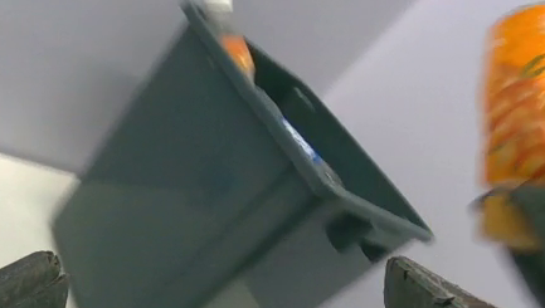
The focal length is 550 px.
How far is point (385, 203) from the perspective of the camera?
2.243 ft

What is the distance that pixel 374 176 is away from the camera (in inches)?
27.77

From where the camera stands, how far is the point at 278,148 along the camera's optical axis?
48.4 centimetres

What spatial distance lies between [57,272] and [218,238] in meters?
0.371

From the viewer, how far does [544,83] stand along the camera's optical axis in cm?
26.0

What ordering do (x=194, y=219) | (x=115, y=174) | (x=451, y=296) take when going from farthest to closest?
(x=115, y=174) → (x=194, y=219) → (x=451, y=296)

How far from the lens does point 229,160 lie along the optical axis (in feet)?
1.706

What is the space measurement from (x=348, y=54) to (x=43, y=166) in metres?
0.547

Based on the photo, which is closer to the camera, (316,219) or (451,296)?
(451,296)

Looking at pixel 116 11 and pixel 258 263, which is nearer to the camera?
pixel 258 263

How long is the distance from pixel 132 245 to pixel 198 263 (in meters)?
0.103

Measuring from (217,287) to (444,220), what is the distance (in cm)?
46.2

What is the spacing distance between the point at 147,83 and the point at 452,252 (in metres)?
0.511

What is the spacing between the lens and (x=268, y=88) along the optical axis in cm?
78.0

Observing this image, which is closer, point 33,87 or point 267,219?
point 267,219

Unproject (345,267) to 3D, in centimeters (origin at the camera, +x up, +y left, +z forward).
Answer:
(-12.4, -7.9, 59.2)

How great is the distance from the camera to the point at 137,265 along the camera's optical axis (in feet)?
1.853

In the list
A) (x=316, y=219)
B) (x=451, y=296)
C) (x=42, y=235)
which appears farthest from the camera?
(x=42, y=235)

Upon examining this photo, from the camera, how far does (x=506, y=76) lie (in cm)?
27.1

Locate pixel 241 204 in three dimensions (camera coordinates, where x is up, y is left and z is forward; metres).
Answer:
(-0.047, 0.030, 0.499)

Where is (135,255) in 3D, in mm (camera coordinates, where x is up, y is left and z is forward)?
(-110, 148, 571)

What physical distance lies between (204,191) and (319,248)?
0.124 meters

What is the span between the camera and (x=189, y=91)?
58.0 centimetres
